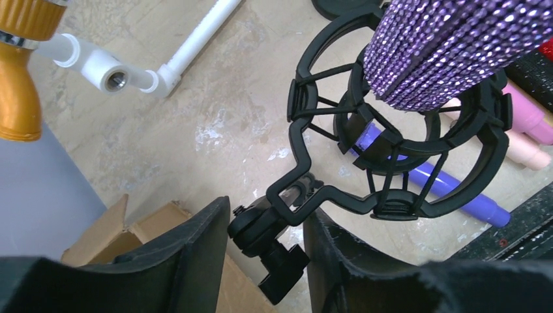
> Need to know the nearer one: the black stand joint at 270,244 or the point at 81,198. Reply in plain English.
Between the black stand joint at 270,244 and the point at 81,198, the lens is nearest to the black stand joint at 270,244.
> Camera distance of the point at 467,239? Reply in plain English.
From the viewpoint of this photo, the point at 467,239 is 0.376 meters away.
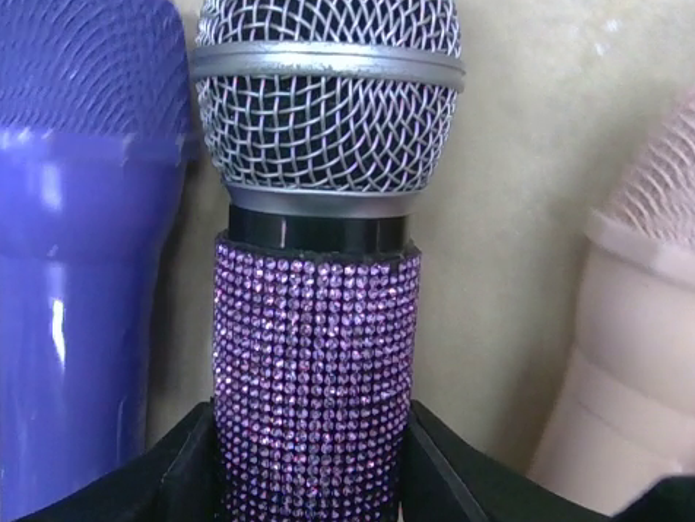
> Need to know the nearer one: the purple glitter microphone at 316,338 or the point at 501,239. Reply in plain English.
Between the purple glitter microphone at 316,338 and the point at 501,239, the lens is nearest to the purple glitter microphone at 316,338.
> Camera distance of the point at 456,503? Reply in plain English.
From the viewpoint of this photo, the point at 456,503 is 0.083 meters away.
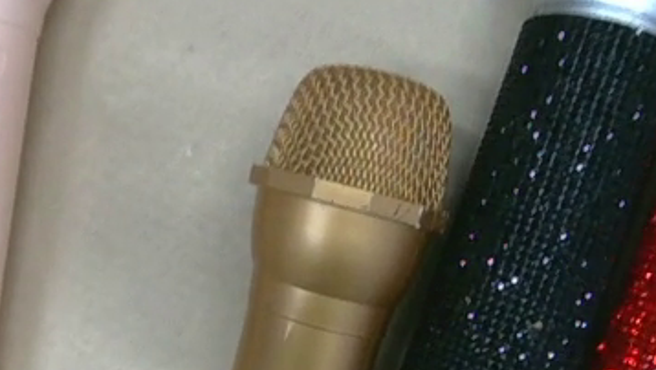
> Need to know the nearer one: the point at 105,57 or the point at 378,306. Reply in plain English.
Between the point at 105,57 and the point at 378,306, the lens is nearest to the point at 378,306.
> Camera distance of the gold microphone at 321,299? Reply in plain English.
From the viewpoint of this photo, the gold microphone at 321,299 is 0.191 meters away.
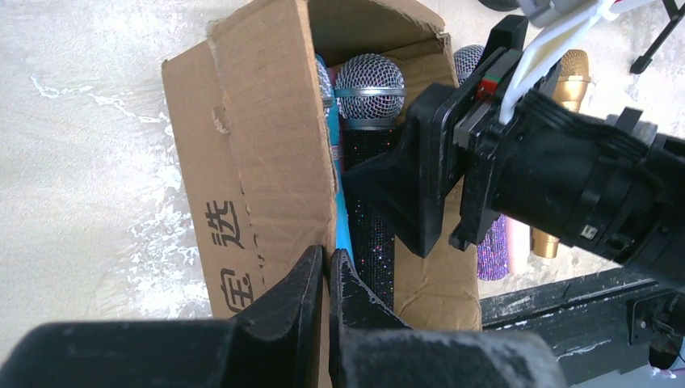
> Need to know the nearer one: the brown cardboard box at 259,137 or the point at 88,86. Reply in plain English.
Between the brown cardboard box at 259,137 and the point at 88,86, the lens is nearest to the brown cardboard box at 259,137.
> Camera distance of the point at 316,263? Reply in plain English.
From the viewpoint of this photo, the point at 316,263 is 0.118 meters away.
